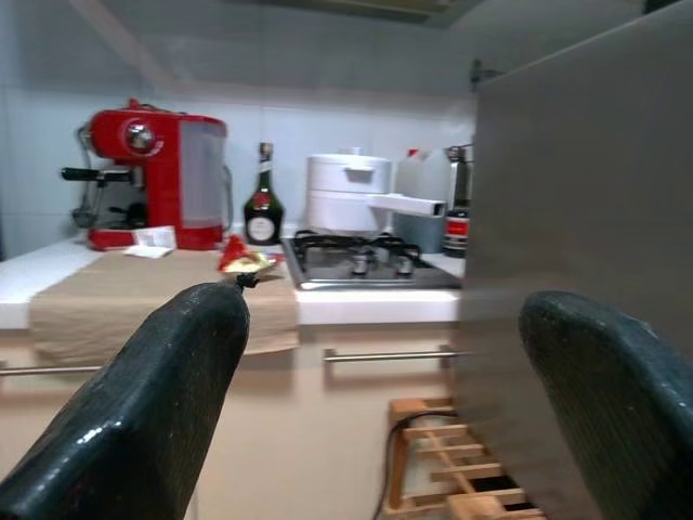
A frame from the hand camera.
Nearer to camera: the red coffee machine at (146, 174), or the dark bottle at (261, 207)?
The nearer one is the red coffee machine.

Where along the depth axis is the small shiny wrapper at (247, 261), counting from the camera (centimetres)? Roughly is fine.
69 centimetres, roughly.

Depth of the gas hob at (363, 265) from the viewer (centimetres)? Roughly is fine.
That's 72 centimetres.

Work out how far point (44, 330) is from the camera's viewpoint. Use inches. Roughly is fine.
Around 22 inches.

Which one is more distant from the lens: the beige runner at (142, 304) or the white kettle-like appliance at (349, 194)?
My answer is the white kettle-like appliance.

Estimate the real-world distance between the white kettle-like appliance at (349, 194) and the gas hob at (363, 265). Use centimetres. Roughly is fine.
They're about 25 centimetres apart.

